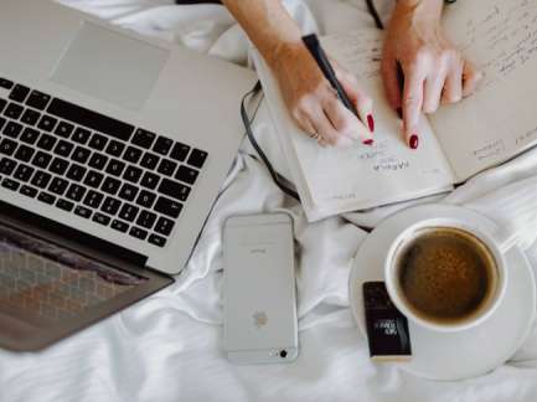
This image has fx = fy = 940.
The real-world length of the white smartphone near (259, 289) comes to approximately 138mm.
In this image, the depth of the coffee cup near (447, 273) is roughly 831mm.
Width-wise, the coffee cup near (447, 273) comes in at 98mm.
